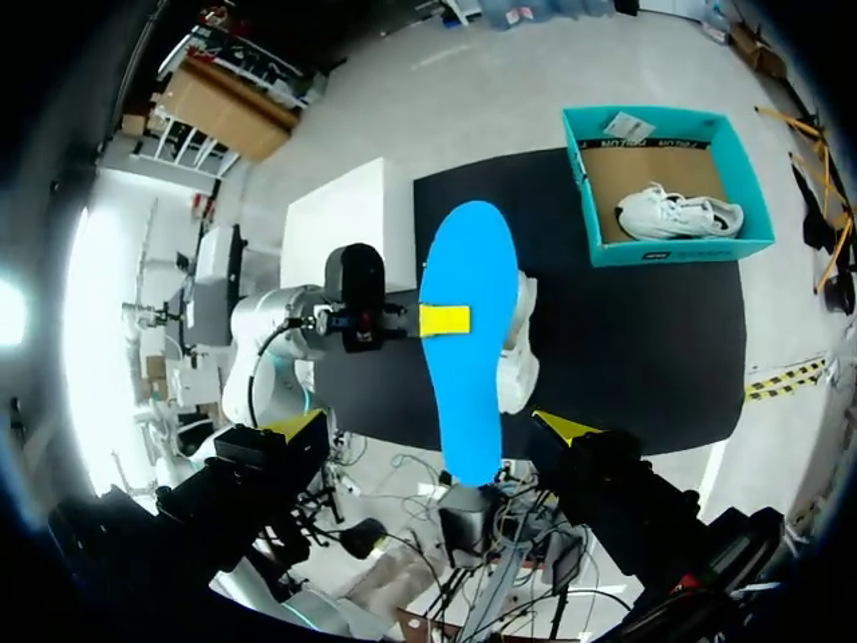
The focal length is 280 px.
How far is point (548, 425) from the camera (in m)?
0.094
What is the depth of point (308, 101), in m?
2.343
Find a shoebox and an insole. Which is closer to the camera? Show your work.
Shoebox: at (623, 148), depth ≈ 44.9 cm
Insole: at (472, 267), depth ≈ 23.5 cm
Depths: 23.5 < 44.9
Closer: insole
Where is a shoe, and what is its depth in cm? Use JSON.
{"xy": [652, 215], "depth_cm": 38.0}
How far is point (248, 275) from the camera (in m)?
2.555
